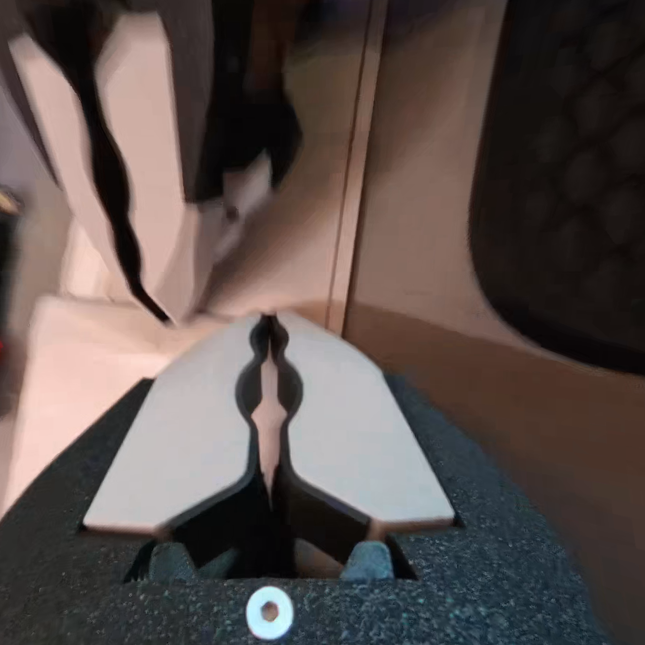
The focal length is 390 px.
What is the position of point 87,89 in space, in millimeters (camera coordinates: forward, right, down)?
(105, -67, -66)

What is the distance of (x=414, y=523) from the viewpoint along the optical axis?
65mm

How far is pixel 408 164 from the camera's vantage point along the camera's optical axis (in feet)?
0.509

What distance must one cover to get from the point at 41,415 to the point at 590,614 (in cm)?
18.7

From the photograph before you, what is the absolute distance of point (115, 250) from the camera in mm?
122

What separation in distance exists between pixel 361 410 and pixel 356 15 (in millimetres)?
165

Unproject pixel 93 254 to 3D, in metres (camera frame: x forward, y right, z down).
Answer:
(0.164, -0.104, -0.031)

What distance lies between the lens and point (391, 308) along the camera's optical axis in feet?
0.481

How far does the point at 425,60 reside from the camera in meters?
0.162

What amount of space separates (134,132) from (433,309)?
0.359 ft

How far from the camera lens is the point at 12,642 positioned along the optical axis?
0.043 meters

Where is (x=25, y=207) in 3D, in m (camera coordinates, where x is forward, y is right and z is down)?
(0.174, -0.146, -0.056)

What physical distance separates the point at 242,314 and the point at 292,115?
72 millimetres

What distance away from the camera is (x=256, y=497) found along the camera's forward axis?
0.075 metres

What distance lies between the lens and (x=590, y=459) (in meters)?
0.132

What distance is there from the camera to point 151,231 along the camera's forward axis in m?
0.114

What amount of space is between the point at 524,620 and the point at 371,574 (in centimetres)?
2.0
